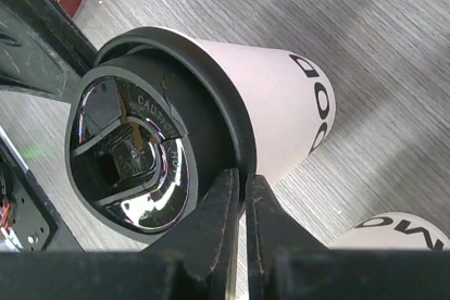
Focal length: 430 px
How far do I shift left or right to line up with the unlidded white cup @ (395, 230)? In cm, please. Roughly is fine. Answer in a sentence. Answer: The side offset from the fingertips to the unlidded white cup @ (395, 230) works out to 7 cm right.
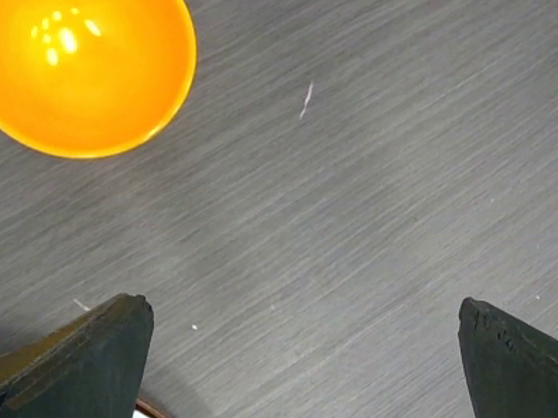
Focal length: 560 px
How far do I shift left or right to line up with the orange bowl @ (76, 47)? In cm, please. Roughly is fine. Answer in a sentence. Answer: The side offset from the fingertips to the orange bowl works out to 13 cm left.
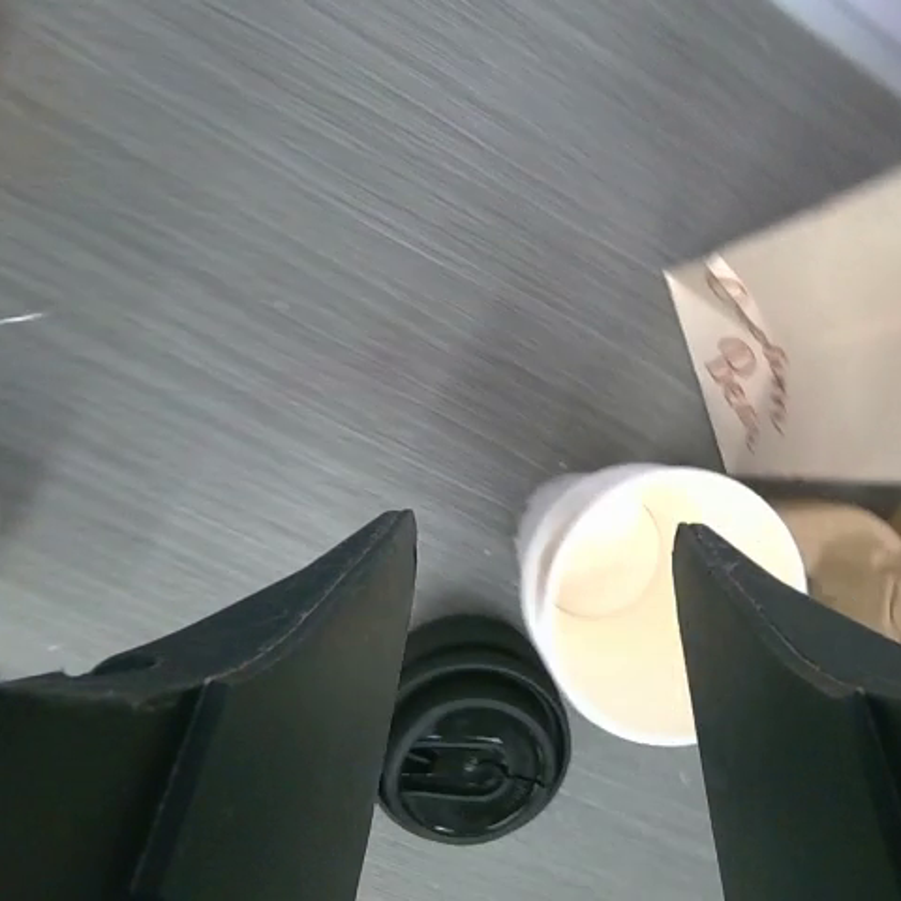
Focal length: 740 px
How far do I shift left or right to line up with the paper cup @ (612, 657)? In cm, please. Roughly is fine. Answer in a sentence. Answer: The side offset from the fingertips to the paper cup works out to 2 cm right.
